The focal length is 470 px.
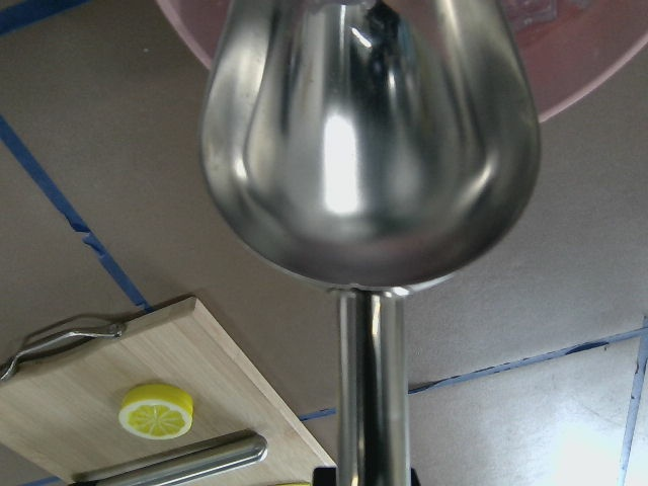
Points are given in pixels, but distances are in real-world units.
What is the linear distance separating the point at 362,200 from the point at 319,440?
437mm

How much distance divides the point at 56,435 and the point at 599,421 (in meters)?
0.558

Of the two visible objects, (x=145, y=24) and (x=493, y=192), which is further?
(x=145, y=24)

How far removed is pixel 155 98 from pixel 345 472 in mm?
231

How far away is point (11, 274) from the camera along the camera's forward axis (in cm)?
33.1

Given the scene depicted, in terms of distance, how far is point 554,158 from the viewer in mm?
310

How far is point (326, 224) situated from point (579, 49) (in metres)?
0.140

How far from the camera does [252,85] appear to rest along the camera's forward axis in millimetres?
116

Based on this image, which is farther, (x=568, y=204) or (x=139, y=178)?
(x=568, y=204)

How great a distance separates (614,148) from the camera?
308 mm

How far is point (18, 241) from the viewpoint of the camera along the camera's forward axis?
31.5cm

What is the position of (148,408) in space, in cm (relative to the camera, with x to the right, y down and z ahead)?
(-14.5, 13.7, 38.3)

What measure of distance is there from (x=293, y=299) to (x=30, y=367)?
0.718 ft

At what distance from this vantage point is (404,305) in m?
0.382

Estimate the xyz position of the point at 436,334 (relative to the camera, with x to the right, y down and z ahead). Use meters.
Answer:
(0.097, 0.081, 0.408)

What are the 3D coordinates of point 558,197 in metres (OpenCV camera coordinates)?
(0.164, -0.031, 0.329)

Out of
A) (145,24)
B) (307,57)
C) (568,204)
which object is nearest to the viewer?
(307,57)

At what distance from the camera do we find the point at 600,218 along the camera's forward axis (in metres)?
0.343

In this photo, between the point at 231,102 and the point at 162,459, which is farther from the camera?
the point at 162,459

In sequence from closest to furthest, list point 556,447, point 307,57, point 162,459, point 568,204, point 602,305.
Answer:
point 307,57 → point 568,204 → point 602,305 → point 162,459 → point 556,447

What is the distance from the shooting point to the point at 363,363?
0.347ft

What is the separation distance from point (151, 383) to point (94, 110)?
227 millimetres

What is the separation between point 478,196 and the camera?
4.75 inches
